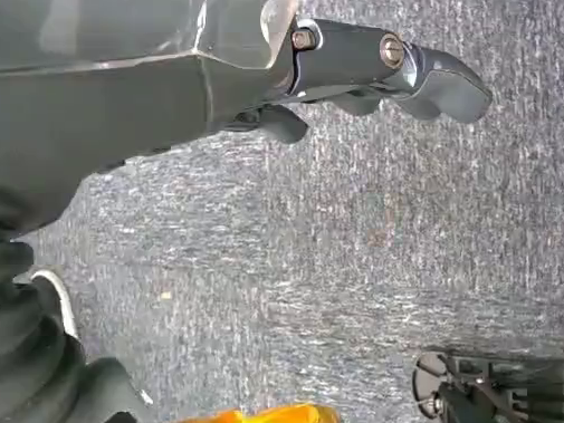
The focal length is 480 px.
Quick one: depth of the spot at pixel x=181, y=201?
87cm
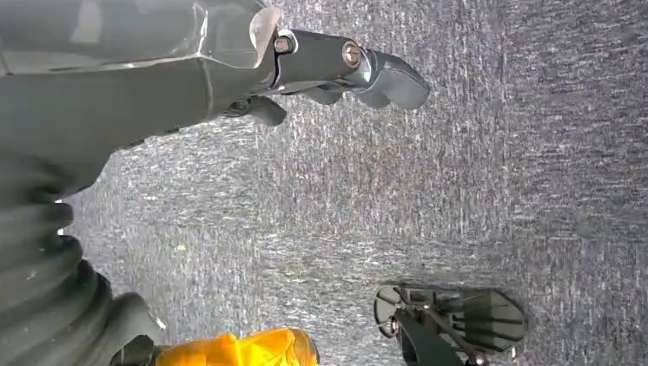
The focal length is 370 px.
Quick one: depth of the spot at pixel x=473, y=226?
53cm
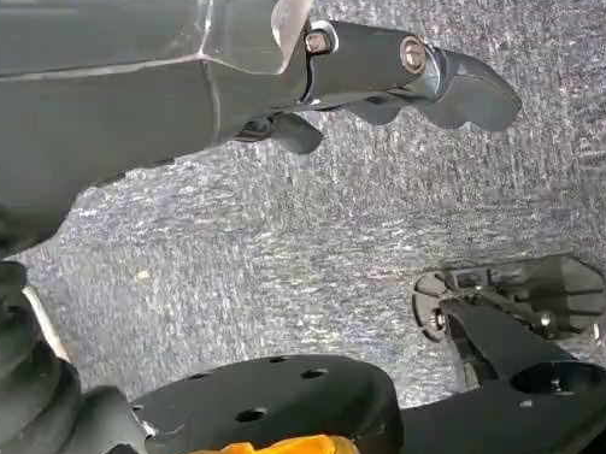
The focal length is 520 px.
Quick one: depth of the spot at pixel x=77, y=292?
102cm
